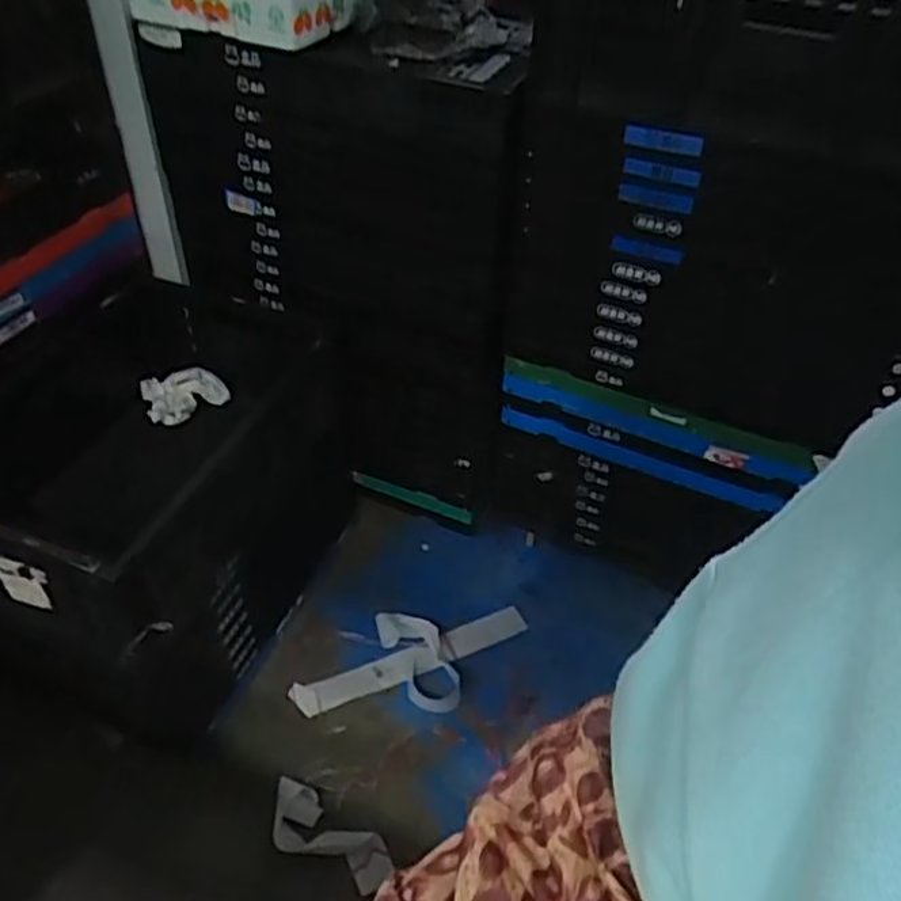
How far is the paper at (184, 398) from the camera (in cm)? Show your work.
Edges: (146, 413), (228, 387)
True span ≈ 16.2 cm
Span in pixels = √((228 − 146)² + (413 − 387)²) = 86 px
Focal length ≈ 780 px
Depth = focal length × true span / span in pixels = 780 × 16.2 / 86 = 146.9 cm
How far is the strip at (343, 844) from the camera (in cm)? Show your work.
Edges: (275, 806), (393, 871)
True span ≈ 21.6 cm
Span in pixels = √((393 − 275)² + (871 − 806)²) = 135 px
Depth = focal length × true span / span in pixels = 780 × 21.6 / 135 = 124.8 cm
